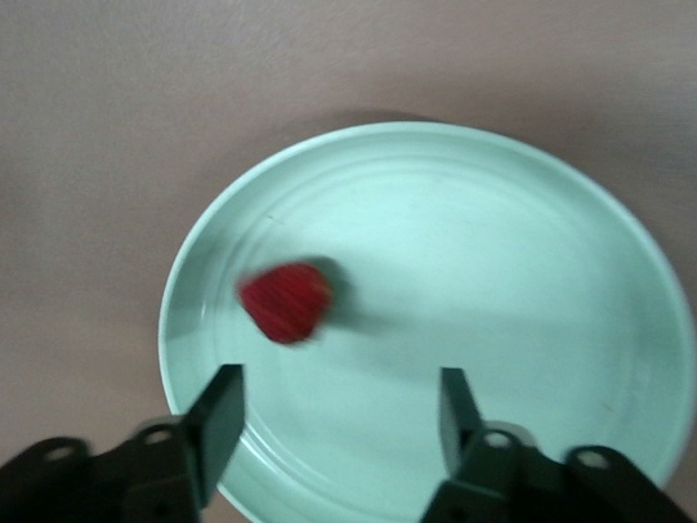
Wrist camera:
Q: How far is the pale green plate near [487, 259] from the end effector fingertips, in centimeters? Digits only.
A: 7.6
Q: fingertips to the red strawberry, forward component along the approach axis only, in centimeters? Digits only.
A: 1.8
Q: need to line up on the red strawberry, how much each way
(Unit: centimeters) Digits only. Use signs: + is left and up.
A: 2.0, 3.3
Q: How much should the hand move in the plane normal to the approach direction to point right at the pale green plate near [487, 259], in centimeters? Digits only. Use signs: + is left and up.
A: -5.4, 4.4
